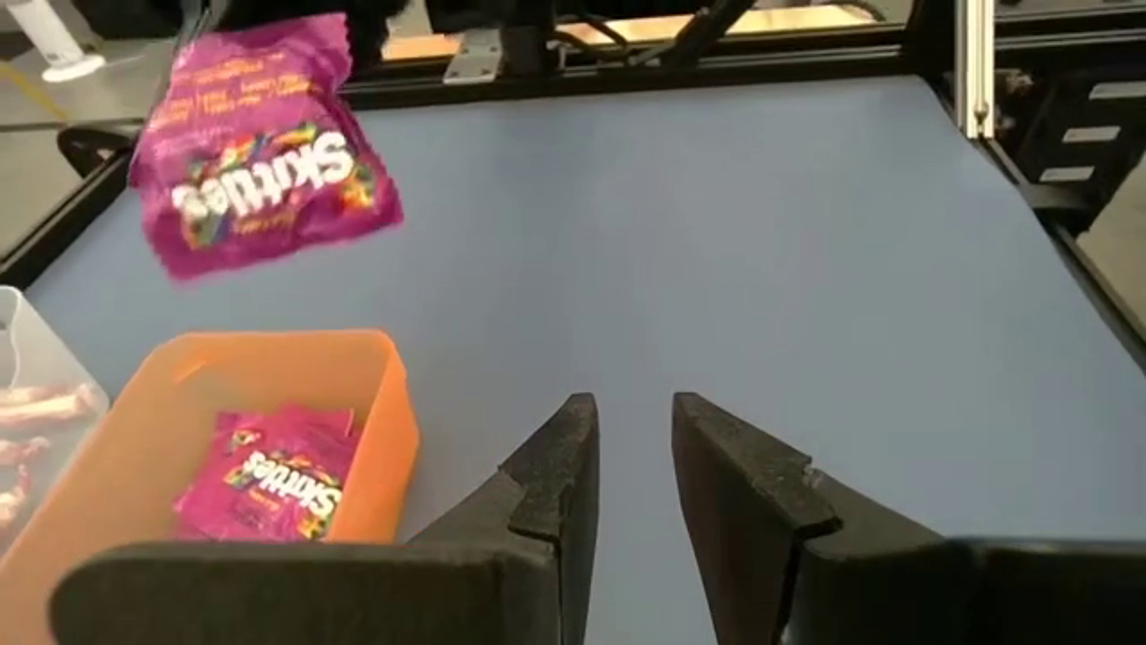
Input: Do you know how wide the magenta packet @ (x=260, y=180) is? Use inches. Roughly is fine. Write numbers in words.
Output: Three inches
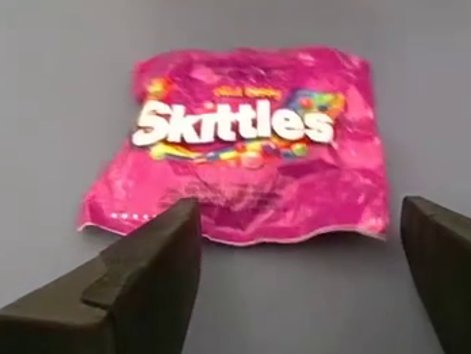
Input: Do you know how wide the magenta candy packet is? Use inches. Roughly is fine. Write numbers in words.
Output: Three inches
